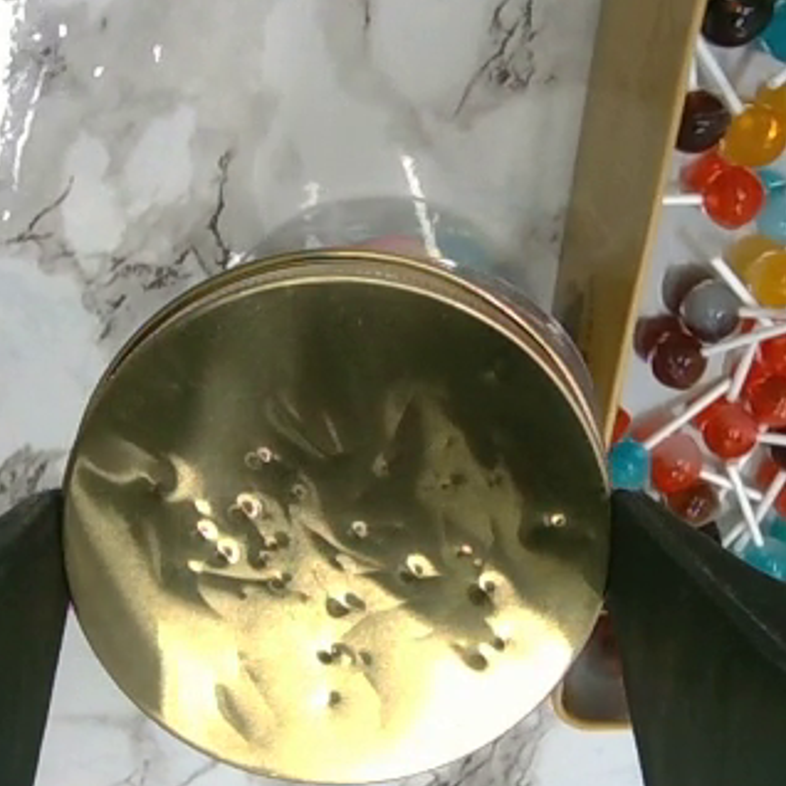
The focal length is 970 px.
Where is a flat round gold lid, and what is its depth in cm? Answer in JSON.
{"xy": [332, 507], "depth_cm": 13.7}
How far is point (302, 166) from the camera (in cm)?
22.2
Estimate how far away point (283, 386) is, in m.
0.130
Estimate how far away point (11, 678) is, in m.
0.119
